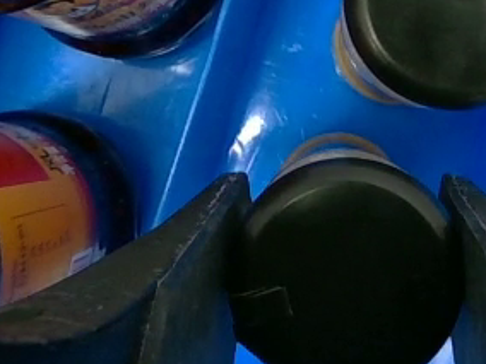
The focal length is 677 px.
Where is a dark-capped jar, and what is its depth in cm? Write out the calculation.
Position in the image: (346, 276)
Endpoints: (253, 202), (437, 349)
Apparent span = √((437 − 253)² + (349 − 202)²) = 236 px
True span ≈ 3.9 cm
Distance from the camera = focal length × true span / apparent span = 677 × 3.9 / 236 = 11.2 cm
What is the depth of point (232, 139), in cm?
21.9
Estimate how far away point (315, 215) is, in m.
0.110
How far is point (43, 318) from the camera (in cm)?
7.2
